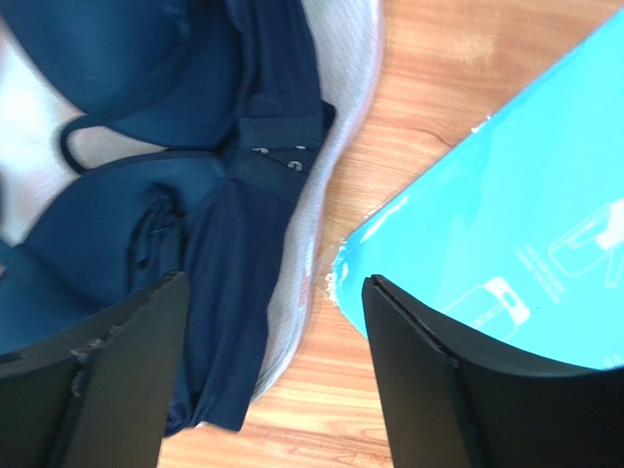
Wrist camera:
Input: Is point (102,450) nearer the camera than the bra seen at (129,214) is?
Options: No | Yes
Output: Yes
